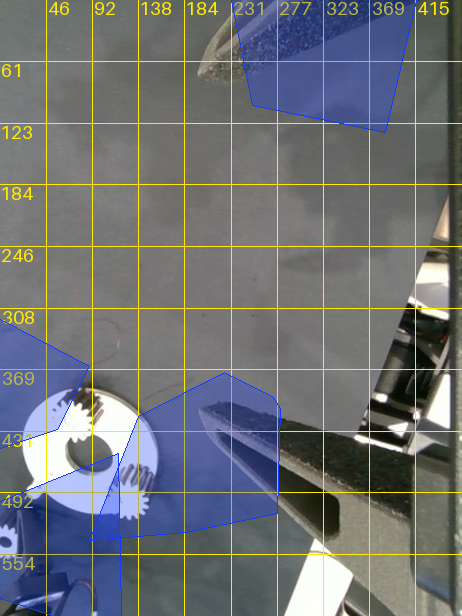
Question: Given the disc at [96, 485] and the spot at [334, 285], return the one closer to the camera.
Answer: the spot at [334, 285]

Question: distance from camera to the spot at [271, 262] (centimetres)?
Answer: It's roughly 35.9 centimeters from the lens.

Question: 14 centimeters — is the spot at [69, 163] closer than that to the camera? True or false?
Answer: False

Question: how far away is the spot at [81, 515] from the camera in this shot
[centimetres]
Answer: I'd say 45.5 centimeters.

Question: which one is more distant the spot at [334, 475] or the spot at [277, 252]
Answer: The spot at [277, 252] is farther.

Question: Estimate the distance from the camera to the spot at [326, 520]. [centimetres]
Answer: Its depth is about 8.4 centimeters.

